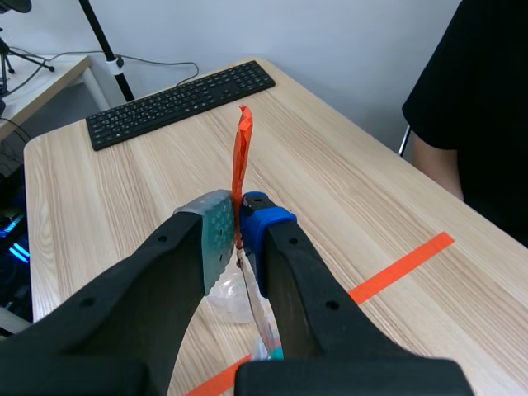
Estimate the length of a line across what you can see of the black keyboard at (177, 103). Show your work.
Actual span ≈ 41.8 cm
Endpoints: (89, 134), (266, 73)
Apparent span = √((266 - 89)² + (134 - 73)²) = 187 px
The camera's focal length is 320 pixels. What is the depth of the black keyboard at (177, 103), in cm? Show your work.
Depth = focal length × actual span / apparent span = 320 × 41.8 / 187 = 71.5 cm
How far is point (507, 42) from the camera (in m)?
0.419
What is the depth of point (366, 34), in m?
0.753
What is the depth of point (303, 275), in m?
0.076
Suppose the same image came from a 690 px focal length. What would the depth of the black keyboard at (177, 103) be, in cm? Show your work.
Depth = focal length × actual span / apparent span = 690 × 41.8 / 187 = 154.2 cm
